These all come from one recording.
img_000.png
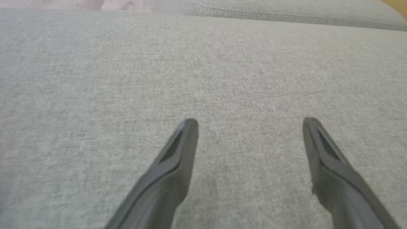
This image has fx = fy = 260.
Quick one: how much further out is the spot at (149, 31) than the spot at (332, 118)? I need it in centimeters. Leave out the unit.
8.6
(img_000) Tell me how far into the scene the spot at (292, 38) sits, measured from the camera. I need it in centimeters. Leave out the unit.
24.1
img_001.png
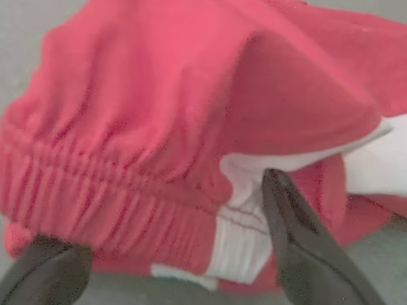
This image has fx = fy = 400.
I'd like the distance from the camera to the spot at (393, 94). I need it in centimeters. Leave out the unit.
17.3
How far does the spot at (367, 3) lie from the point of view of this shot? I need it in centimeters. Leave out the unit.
38.8
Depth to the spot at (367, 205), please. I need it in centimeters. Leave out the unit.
17.5
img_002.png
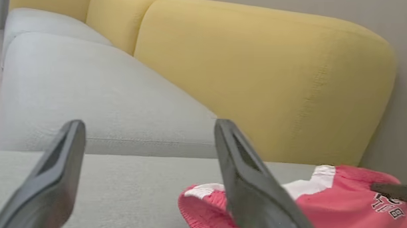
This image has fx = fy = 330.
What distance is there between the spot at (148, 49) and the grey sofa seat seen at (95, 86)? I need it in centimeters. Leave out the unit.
78.2
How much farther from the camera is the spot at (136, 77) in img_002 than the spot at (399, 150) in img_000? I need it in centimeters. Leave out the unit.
89.8
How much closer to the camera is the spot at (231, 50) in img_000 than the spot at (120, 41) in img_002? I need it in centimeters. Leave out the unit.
161.3
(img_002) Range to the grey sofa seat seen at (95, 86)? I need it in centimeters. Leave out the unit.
79.8
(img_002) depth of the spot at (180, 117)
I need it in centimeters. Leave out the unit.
79.7
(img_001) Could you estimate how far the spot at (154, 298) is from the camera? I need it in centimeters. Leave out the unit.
12.9
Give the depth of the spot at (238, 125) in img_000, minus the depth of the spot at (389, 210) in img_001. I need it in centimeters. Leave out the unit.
-3.8
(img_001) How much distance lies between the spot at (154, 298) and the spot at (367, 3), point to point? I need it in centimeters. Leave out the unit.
36.3
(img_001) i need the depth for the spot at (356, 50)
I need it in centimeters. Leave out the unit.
17.0
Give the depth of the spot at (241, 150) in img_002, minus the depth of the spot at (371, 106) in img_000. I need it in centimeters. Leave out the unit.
-5.6
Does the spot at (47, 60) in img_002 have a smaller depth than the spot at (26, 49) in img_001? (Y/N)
N.
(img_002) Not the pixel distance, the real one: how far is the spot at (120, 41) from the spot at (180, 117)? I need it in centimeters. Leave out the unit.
118.3
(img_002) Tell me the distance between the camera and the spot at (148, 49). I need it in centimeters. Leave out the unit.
154.2
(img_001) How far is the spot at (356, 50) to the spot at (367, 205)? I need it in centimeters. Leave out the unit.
6.6
